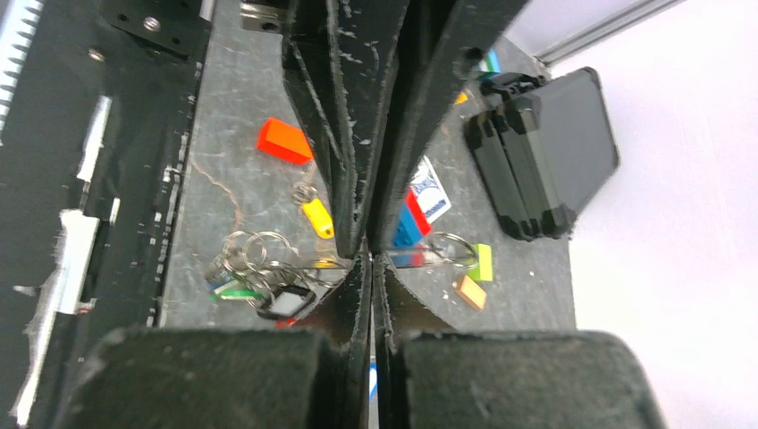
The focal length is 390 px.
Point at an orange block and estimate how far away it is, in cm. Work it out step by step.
Position in the image: (282, 142)
Endpoints: (281, 157), (293, 127)
Size in pixels = √((293 - 281)² + (157 - 127)²) = 32 px
Physical size ≈ 3.2 cm
Depth = focal length × physical size / size in pixels = 390 × 3.2 / 32 = 39.0 cm
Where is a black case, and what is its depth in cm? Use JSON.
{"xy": [541, 143], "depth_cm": 53.2}
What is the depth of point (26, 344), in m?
0.25
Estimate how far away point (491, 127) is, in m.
0.55
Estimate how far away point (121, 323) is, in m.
0.28
